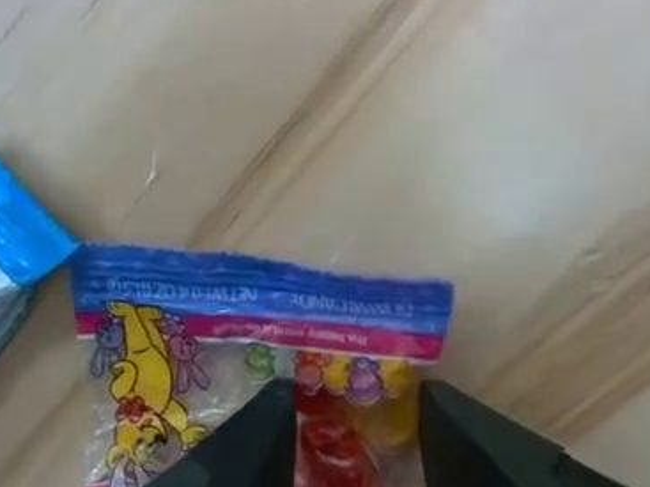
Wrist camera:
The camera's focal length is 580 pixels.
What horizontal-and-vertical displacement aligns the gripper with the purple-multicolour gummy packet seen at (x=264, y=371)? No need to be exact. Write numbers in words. left by two centimetres, then up by one centimetre
